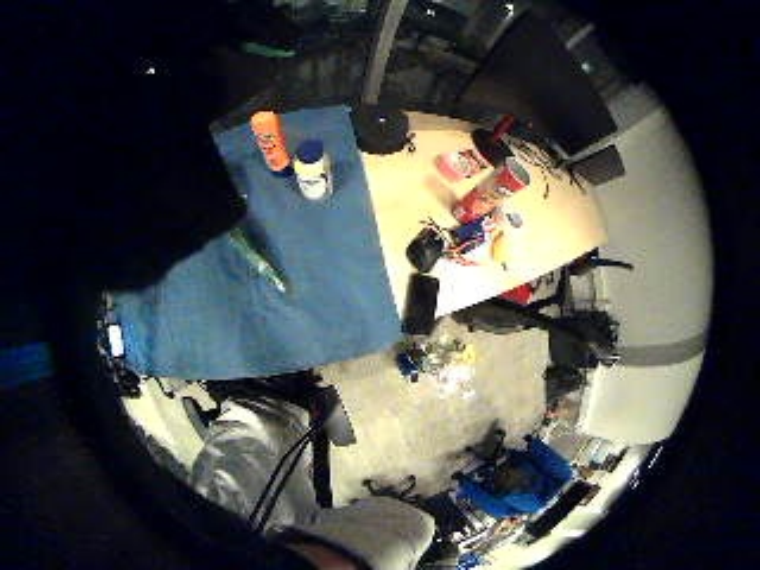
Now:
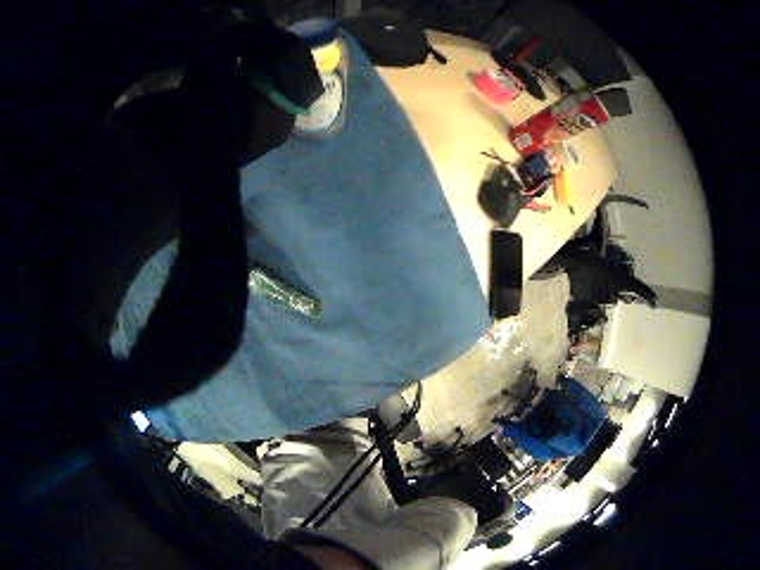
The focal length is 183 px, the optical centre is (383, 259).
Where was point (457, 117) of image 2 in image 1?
[414, 193]
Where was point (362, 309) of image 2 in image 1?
[314, 300]
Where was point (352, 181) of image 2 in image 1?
[328, 228]
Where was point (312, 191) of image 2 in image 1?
[305, 229]
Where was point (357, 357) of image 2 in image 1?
[303, 329]
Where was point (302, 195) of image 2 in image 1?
[299, 230]
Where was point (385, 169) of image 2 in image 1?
[348, 225]
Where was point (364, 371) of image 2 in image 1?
[305, 341]
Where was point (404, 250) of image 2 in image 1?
[347, 272]
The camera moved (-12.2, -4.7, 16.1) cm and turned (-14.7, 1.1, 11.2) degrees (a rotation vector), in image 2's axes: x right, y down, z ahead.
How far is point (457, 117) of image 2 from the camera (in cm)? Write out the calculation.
In image 1: (414, 193)
Lens distortion: too large to triangulate
Depth by eye ~ 29.9 cm
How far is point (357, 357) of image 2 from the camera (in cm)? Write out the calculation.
In image 1: (303, 329)
Lens distortion: too large to triangulate
Depth by eye ~ 23.1 cm
